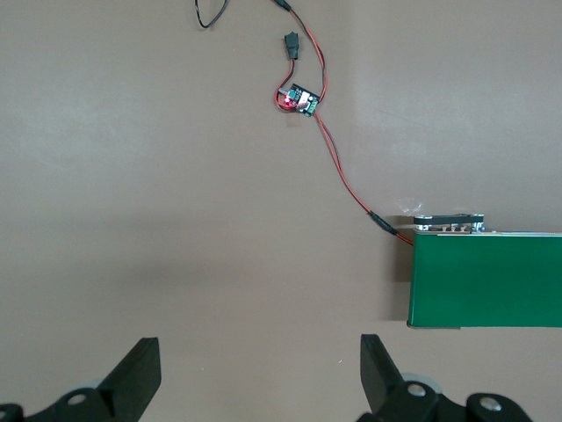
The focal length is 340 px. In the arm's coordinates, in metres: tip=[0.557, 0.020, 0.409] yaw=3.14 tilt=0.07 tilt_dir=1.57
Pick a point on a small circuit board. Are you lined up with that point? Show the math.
Small circuit board: at (299, 98)
Where the gripper would land: (277, 213)
Offset right in the image ~ 0.040 m
Offset up in the image ~ 0.184 m
Image right, in the arm's axes = (cos(yaw), sin(yaw)) = (cos(3.14), sin(3.14)) = (-1.000, 0.002)
Image up, in the arm's axes = (-sin(yaw), cos(yaw)) = (-0.002, -1.000)
Move = offset right * image right + offset up * image up = 0.040 * (-1.000, 0.002) + 0.184 * (-0.002, -1.000) = (-0.040, -0.184) m
Target = tip + move = (0.557, 0.020) + (-0.040, -0.184) = (0.517, -0.164) m
Length of the move = sqrt((-0.040)**2 + (-0.184)**2) = 0.188 m
Lined up (within 0.02 m)? 0.188 >= 0.02, so no
